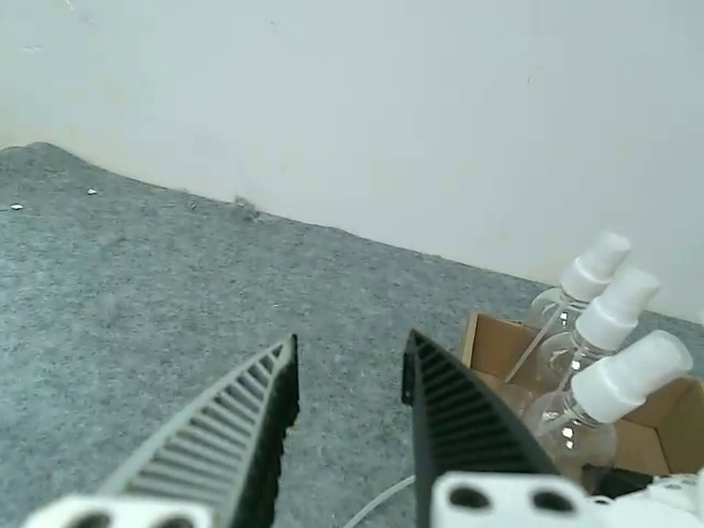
Prompt: Tell me which of the surface at (31, 107) and the white wall seen at (352, 111) sits nearer to the lens.
Response: The white wall seen at (352, 111)

Prompt: Tell me which of the surface at (498, 125) and the surface at (118, 378) sits nearer to the lens.
Response: The surface at (118, 378)

Prompt: Tell me which of the surface at (138, 61) and the surface at (356, 333) sits nearer to the lens.
Response: The surface at (356, 333)

Prompt: Along the viewing direction, how far away is the surface at (595, 74)?
Response: 40.4 centimeters

Prompt: the depth at the surface at (274, 268)?
Response: 39.8 centimeters

Prompt: How far from the surface at (356, 333) is the white wall seen at (352, 111)?
Response: 23.3 centimeters

Prompt: Determine the distance from the surface at (138, 61) to the surface at (31, 107).
Response: 16.9 centimeters

